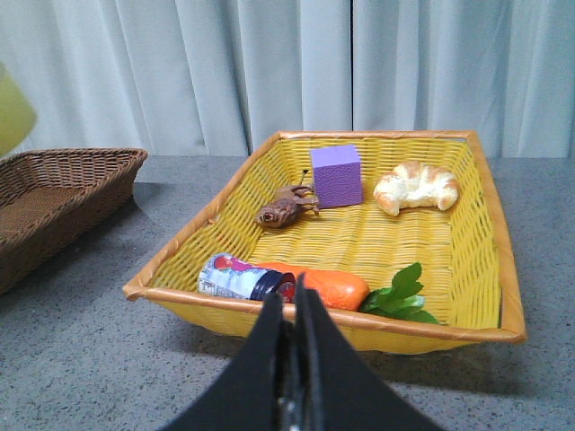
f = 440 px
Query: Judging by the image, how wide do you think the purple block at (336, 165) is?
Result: 58 millimetres.
